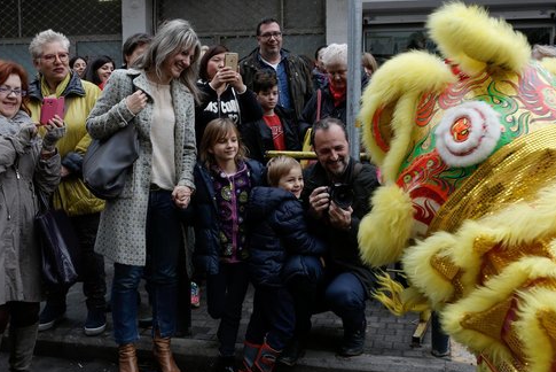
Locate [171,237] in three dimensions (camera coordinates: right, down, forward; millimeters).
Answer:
(-636, 303, 3906)

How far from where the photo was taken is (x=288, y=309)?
3900mm

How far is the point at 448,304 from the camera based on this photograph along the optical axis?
160 cm

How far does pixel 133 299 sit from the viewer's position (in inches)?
152

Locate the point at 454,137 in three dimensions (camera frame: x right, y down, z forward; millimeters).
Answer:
(436, -121, 1607)

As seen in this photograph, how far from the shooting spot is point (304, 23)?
31.5ft

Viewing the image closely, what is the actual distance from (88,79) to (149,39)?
153 cm

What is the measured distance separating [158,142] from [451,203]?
2.50 meters

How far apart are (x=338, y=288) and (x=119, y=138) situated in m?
1.56

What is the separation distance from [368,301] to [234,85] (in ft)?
6.57

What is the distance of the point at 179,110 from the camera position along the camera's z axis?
12.8 feet

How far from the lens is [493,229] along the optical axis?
1.38 metres

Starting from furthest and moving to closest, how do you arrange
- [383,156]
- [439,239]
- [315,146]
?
[315,146], [383,156], [439,239]

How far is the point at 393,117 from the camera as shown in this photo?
180 cm

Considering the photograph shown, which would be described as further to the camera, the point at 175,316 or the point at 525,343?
the point at 175,316

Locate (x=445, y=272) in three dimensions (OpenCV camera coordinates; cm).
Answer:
(39, 20, 154)

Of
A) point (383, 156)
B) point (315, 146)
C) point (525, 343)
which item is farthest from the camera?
point (315, 146)

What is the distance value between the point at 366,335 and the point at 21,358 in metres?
2.19

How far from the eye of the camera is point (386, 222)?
1.74m

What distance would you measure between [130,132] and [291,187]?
3.35ft

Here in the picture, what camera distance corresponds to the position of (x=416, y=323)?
4658 mm

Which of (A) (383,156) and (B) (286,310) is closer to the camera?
(A) (383,156)

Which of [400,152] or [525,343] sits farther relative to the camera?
[400,152]
